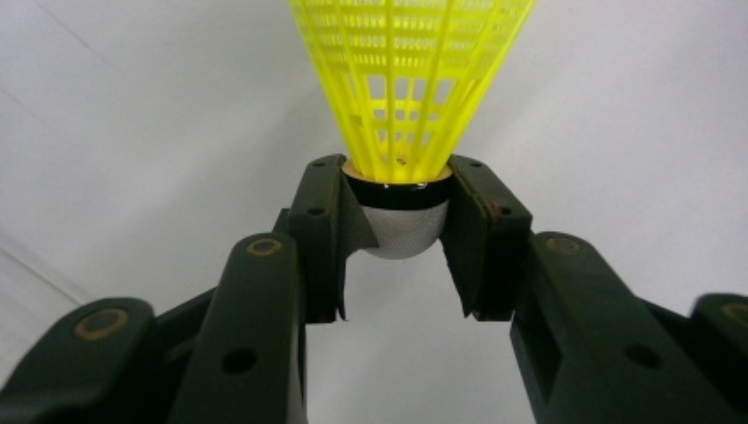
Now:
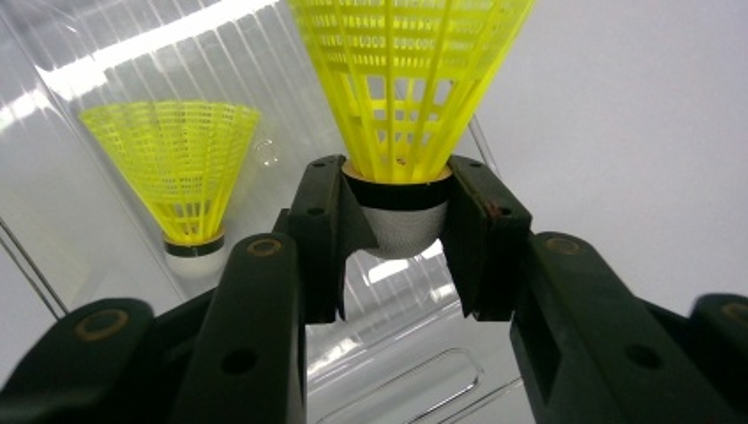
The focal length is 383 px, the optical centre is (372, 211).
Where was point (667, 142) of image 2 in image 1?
hidden
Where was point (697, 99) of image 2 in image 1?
[516, 112]
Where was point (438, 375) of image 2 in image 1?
out of view
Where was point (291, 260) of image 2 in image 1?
on the gripper
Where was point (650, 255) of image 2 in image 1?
hidden
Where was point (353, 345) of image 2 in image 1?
out of view
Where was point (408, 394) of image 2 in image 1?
out of view
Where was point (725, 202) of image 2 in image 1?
[613, 227]
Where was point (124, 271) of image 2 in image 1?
out of view
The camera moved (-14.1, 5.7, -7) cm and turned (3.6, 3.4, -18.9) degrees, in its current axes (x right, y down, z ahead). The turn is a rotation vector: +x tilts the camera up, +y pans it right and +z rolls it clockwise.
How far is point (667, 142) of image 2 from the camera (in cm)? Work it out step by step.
Same point in image 1: hidden, so can't triangulate
Depth by eye ≈ 23.4 cm
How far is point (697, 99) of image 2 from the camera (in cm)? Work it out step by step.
Same point in image 1: (516, 112)
Lens distortion: small
Without the rotation = (516, 112) rotated by (-3.6, -3.4, 18.9) degrees = (509, 185)
Shift in x = 509 − 697 = -188 px
Pixels from centre = 509 − 372 = 137 px
Depth = (focal length × move right − pixels from centre × move ahead) / shift = (383 × (-14.1) − 137 × (-7)) / (-188) = (-5400.3 − (-959)) / (-188) = -4441.3 / (-188) = 23.6 cm
